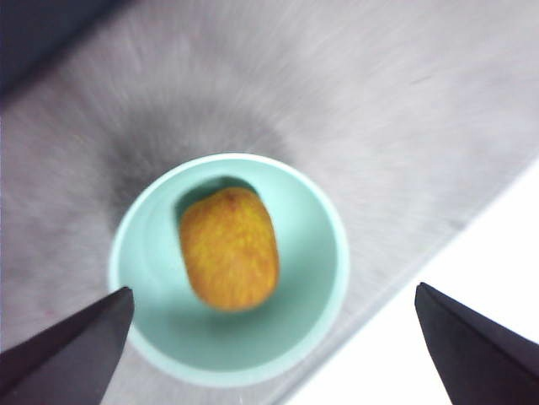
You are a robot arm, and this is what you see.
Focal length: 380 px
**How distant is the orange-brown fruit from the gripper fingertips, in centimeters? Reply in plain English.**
The orange-brown fruit lies roughly 8.5 cm from the fingertips.

